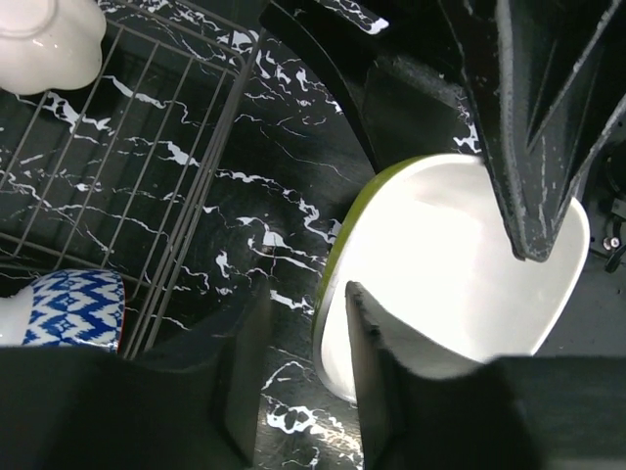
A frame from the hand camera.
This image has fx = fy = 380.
How much more forward travel do the fingers need to be level with the dish rack at x=212, y=166?
(1) 10.0 centimeters
(2) 35.0 centimeters
(3) 18.7 centimeters
(4) 5.3 centimeters
(3) 18.7 centimeters

Where's the dish rack at x=212, y=166 relative to the claw, left or right?
(1) left
(2) right
(1) left

